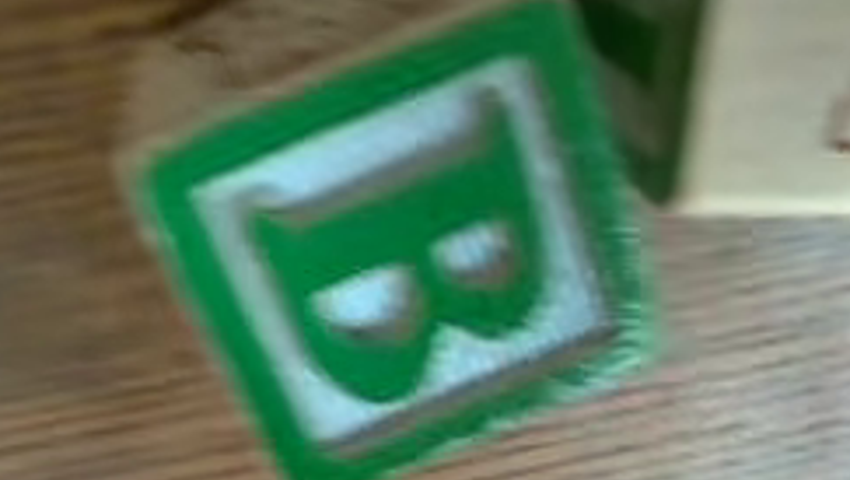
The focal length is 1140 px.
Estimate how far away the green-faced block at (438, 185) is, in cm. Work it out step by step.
True size ≈ 3.0 cm
Edge pixels: (182, 293), (604, 116)
Apparent size = √((604 - 182)² + (293 - 116)²) = 458 px
Distance = focal length × true size / apparent size = 1140 × 3.0 / 458 = 7.5 cm
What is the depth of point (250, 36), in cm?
8.5
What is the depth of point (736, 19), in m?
0.074
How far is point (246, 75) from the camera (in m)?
0.077
